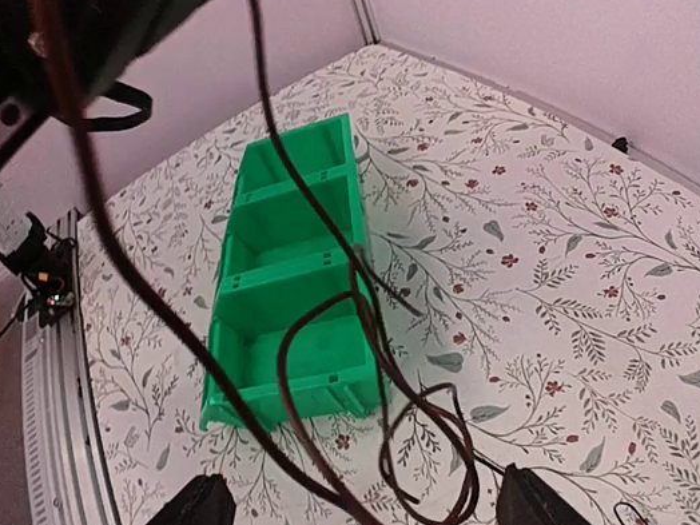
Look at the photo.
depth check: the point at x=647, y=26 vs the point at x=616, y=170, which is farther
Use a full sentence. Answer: Between the point at x=647, y=26 and the point at x=616, y=170, the object deeper in the scene is the point at x=616, y=170.
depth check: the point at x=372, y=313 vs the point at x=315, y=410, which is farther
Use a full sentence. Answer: Between the point at x=372, y=313 and the point at x=315, y=410, the object deeper in the scene is the point at x=372, y=313.
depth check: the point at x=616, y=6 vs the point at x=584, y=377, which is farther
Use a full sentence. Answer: Between the point at x=616, y=6 and the point at x=584, y=377, the object deeper in the scene is the point at x=616, y=6.
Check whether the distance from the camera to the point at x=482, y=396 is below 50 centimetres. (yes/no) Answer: Yes
